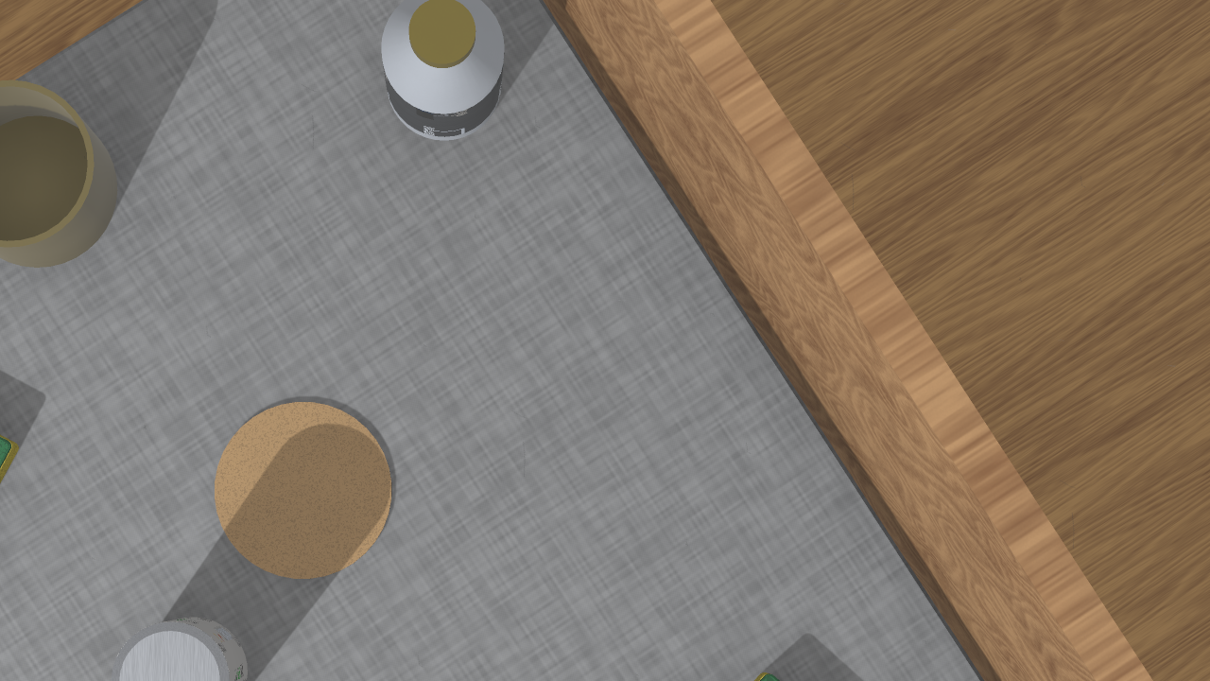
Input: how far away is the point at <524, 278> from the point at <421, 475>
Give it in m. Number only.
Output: 0.1
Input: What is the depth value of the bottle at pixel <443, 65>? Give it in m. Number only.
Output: 1.5
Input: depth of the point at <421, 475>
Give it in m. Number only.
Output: 1.6
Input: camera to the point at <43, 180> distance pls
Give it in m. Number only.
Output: 1.6
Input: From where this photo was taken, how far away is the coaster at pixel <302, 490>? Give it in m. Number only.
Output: 1.6
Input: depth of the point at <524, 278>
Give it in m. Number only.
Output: 1.6
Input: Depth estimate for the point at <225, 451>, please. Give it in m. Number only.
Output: 1.6
